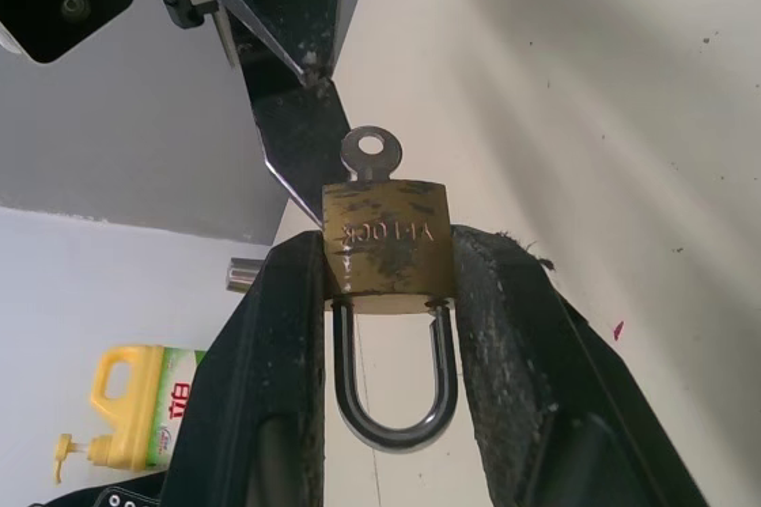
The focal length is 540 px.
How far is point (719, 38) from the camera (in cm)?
15.6
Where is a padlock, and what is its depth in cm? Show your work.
Pixel: (387, 234)
Edge pixels: (381, 130), (400, 450)
Span in pixels = √((400 − 381)² + (450 − 130)²) = 321 px
Real span ≈ 6.1 cm
Distance from the camera = focal length × real span ÷ span in pixels = 540 × 6.1 ÷ 321 = 10.3 cm
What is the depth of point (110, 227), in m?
0.81
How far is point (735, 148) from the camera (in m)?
0.15
